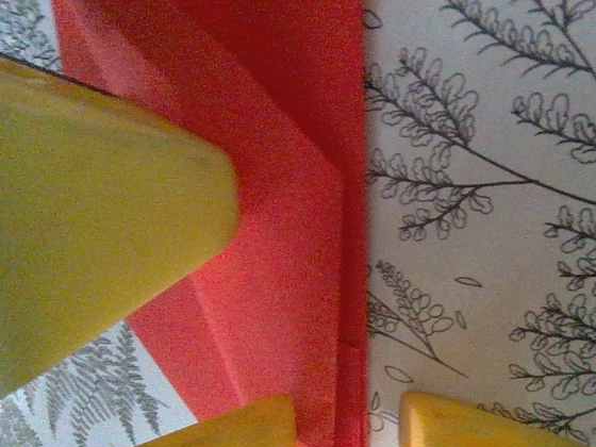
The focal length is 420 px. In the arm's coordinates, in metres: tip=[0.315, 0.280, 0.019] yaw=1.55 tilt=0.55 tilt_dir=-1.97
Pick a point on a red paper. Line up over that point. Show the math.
Red paper: pixel (259, 77)
Spot straight below the gripper: (354, 407)
Gap right in the image ≈ -0.018 m
Gap up in the image ≈ 0.072 m
Image right, in the arm's axes = (cos(yaw), sin(yaw)) = (cos(1.55), sin(1.55)) = (0.021, 1.000)
Image up, in the arm's axes = (-sin(yaw), cos(yaw)) = (-1.000, 0.021)
Move = gap right × image right + gap up × image up = -0.018 × (0.021, 1.000) + 0.072 × (-1.000, 0.021) = (-0.072, -0.016) m
Goal = tip + move = (0.315, 0.280) + (-0.072, -0.016) = (0.243, 0.264) m
Length of the move = √((-0.072)² + (-0.016)²) = 0.074 m
Lined up already (within 0.02 m)? 0.074 ≥ 0.02, so no
